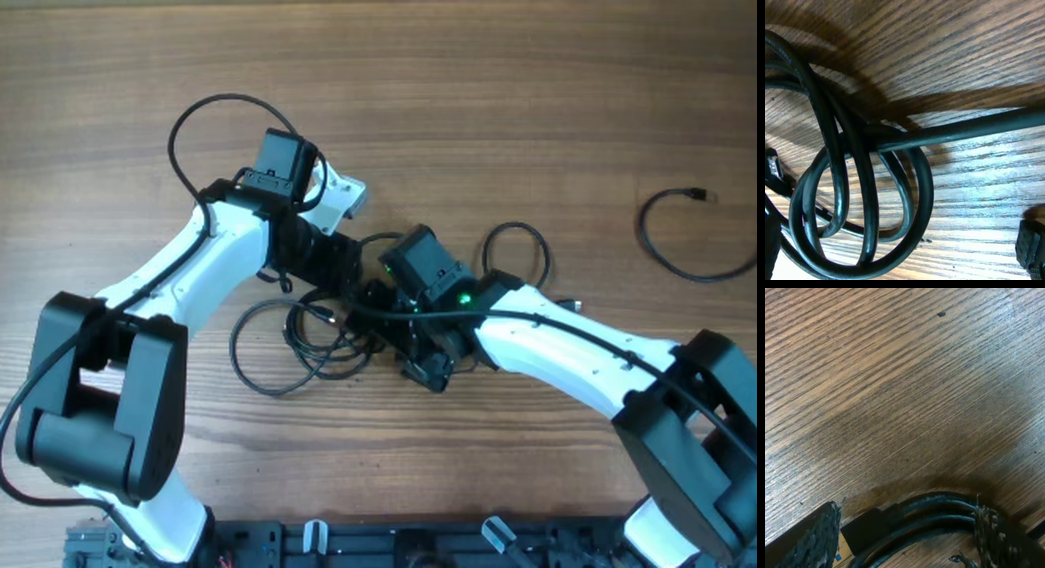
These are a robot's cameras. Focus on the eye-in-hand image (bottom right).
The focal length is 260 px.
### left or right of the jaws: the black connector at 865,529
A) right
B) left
B

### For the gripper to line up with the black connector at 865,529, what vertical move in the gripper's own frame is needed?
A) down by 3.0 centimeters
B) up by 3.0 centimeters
A

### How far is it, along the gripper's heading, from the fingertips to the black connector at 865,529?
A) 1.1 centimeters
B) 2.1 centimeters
B

